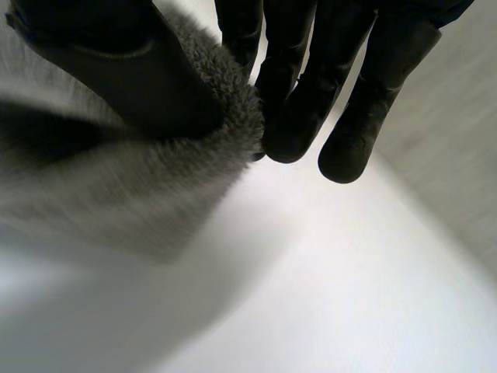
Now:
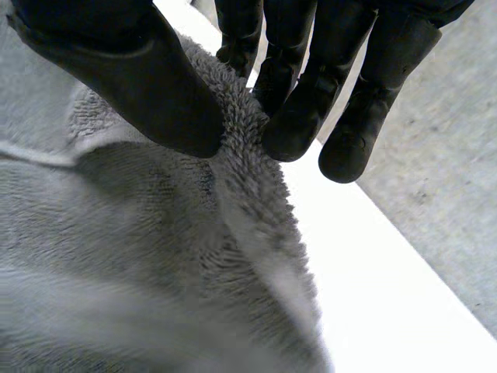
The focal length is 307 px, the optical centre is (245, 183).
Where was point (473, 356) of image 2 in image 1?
[434, 283]
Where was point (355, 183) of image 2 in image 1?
hidden
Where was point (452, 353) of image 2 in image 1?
[418, 281]
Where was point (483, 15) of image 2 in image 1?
out of view
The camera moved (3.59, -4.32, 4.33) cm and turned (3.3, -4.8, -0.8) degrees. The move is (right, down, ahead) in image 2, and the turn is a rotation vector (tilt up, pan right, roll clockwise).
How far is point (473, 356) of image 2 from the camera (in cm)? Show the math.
Match in image 1: (434, 283)
Lens distortion: small
With the camera's turn undone = (434, 283) rotated by (-3.3, 4.8, 0.8) degrees = (475, 313)
Shift in y = 313 - 356 = -43 px
Pixels from centre = 313 - 183 = 130 px
Depth = (focal length * move down - pixels from centre * move ahead) / shift = (307 * (-4.32) - 130 * 4.33) / (-43) = (-1326.24 - 562.9) / (-43) = -1889.14 / (-43) = 43.9 cm
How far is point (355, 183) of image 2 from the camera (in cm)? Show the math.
Match in image 1: hidden, so can't triangulate
Estimated depth ~ 61.6 cm
